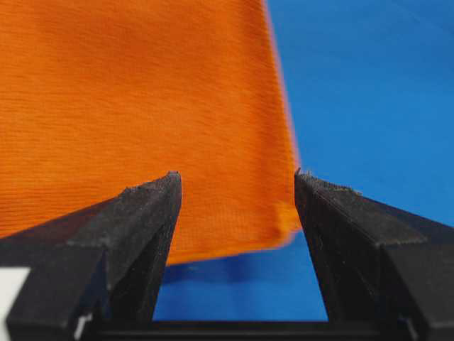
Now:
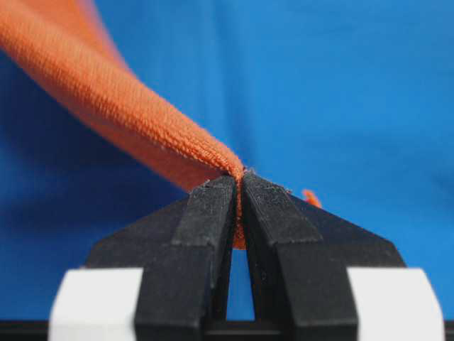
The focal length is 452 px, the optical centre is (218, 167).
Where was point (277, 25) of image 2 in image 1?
out of view
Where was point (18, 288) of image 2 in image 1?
out of view
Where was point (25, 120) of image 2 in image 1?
out of view
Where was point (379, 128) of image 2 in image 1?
out of view
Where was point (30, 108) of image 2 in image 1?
out of view
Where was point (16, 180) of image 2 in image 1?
out of view
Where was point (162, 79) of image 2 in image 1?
out of view
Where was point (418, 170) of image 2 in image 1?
[438, 26]
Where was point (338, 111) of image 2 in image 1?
out of view
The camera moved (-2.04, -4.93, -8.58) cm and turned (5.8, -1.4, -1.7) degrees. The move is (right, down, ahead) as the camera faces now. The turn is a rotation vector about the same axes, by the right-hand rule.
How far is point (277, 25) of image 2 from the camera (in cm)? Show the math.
In image 1: out of view, so can't triangulate
Estimated depth ~ 35.9 cm
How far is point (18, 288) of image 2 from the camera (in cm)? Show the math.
In image 1: out of view, so can't triangulate
Estimated depth ~ 29.3 cm
